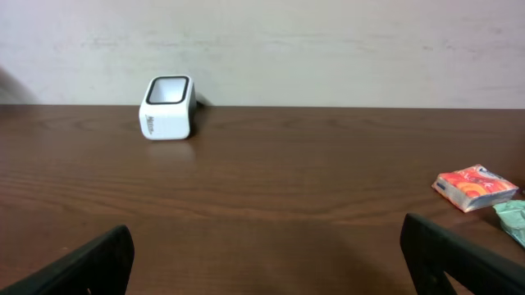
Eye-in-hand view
> side-to-side offset of the orange packet from fingertips
A) right: 26 cm B) left: 26 cm
A
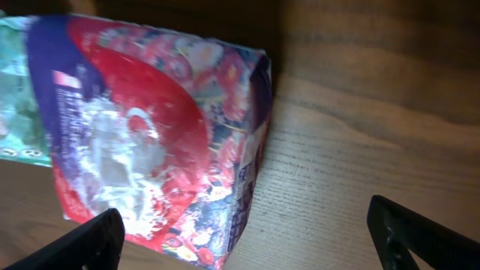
> side-to-side offset of the teal packet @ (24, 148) from fingertips
A) right: 16 cm B) left: 16 cm
B
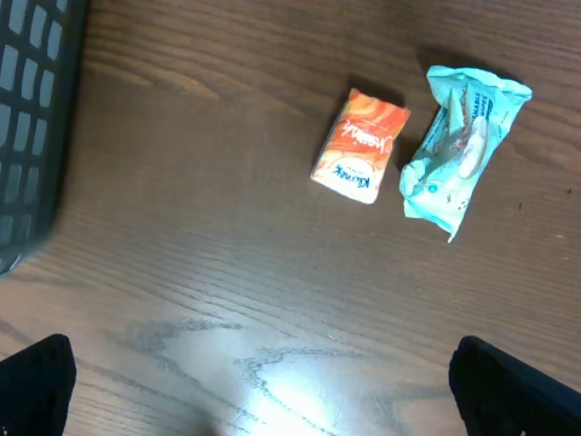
> side-to-side offset of the orange packet @ (350, 167) from fingertips
A) right: 7 cm B) left: 7 cm
A
